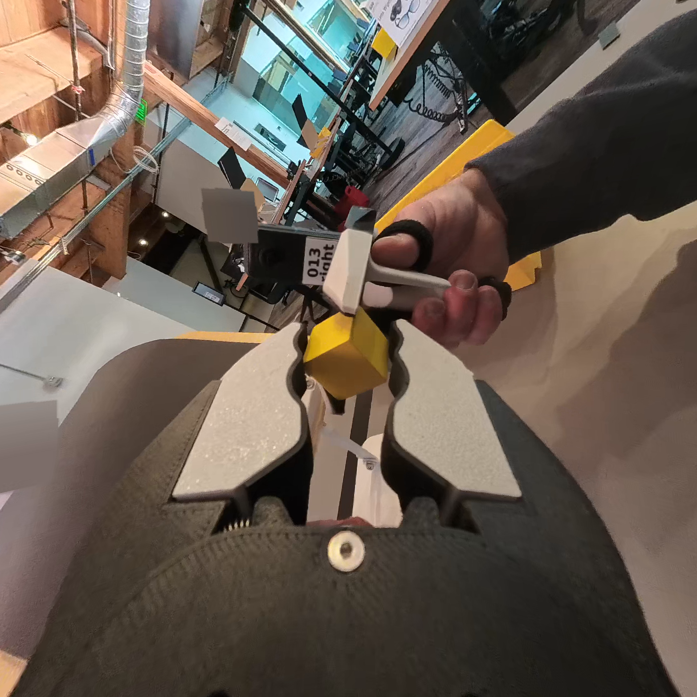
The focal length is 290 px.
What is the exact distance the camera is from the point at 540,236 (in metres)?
0.216

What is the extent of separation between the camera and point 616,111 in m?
0.178

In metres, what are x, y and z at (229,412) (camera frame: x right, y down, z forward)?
(-0.033, 0.018, 0.080)

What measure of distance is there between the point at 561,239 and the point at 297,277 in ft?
0.677

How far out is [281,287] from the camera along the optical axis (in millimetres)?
2909

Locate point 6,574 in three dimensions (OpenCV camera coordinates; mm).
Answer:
(-299, 198, 256)

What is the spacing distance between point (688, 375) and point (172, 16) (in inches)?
203.53

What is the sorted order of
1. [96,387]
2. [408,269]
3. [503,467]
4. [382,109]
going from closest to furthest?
[503,467] → [408,269] → [96,387] → [382,109]

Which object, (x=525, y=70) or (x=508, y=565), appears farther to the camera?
(x=525, y=70)

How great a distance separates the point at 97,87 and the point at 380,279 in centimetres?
553.4

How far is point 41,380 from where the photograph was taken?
3.386 meters

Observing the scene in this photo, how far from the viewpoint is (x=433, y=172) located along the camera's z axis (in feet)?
1.459

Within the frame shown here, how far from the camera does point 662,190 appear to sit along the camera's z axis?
19.0 centimetres

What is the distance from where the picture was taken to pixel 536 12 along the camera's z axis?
1.867 m

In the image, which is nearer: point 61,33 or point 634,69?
point 634,69

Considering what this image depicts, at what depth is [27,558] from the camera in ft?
0.844

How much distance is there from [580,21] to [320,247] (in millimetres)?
2404
